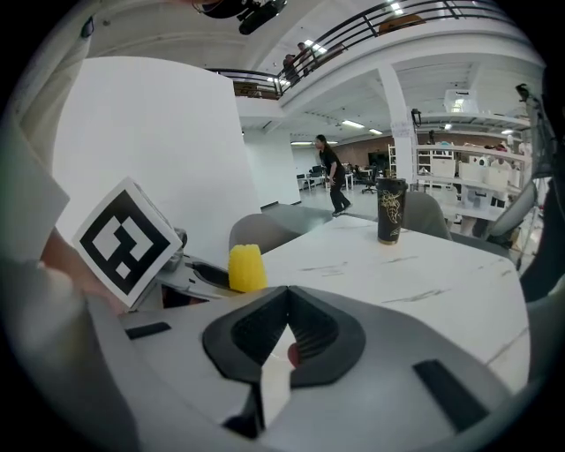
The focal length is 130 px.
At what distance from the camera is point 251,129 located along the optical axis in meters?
3.568

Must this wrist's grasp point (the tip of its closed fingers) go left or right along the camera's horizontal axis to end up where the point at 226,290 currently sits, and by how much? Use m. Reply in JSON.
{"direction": "left", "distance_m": 0.051}

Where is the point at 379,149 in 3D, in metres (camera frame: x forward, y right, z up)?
(4.376, 3.832, 3.006)

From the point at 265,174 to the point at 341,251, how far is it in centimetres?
418.6

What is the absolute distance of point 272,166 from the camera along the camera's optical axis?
13.739ft

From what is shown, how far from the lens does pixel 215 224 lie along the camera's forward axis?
1014 millimetres

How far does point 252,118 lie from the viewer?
2527 millimetres

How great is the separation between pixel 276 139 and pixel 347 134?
10.547ft

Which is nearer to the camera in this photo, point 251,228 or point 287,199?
point 251,228

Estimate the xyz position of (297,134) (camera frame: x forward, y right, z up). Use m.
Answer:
(4.679, 0.498, 3.490)

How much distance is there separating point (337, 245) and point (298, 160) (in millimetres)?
5460

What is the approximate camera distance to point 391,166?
4370 mm

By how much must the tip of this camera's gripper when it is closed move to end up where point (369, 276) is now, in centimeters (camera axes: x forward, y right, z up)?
(15.9, 20.1, -7.1)

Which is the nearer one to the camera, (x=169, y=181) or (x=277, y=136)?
(x=169, y=181)

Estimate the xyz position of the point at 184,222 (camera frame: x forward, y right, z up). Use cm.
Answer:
(85.7, -75.6, 0.8)

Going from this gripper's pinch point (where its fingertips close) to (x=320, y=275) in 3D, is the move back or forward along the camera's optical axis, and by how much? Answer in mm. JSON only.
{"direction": "forward", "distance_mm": 203}

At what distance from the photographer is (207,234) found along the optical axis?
0.982 metres

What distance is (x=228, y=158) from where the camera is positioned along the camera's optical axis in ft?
3.331

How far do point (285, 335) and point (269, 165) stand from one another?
14.730 feet

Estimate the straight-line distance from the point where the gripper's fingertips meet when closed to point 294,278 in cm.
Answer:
23.2

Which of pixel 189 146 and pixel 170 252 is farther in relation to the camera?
pixel 189 146

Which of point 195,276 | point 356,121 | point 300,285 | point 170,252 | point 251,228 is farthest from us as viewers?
point 356,121

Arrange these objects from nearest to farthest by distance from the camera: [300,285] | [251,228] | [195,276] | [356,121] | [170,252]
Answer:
[170,252]
[195,276]
[300,285]
[251,228]
[356,121]

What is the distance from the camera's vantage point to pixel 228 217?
107.8 cm

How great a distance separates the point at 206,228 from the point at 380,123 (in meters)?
6.282

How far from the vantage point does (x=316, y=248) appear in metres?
0.422

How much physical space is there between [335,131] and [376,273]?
6106mm
